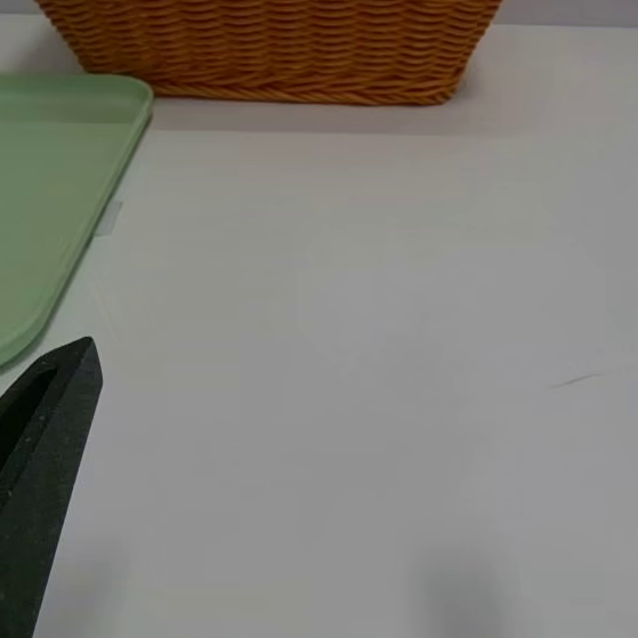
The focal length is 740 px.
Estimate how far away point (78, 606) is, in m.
0.20
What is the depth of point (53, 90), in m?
0.45
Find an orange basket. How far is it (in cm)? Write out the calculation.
Position in the image: (361, 41)
Endpoints: (65, 41), (478, 41)
Size in the image = 478 − 65 = 413 px
Actual size ≈ 23.9 cm
Distance from the camera = focal length × actual size ÷ size in the image = 740 × 23.9 ÷ 413 = 42.8 cm
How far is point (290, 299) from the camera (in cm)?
30.3
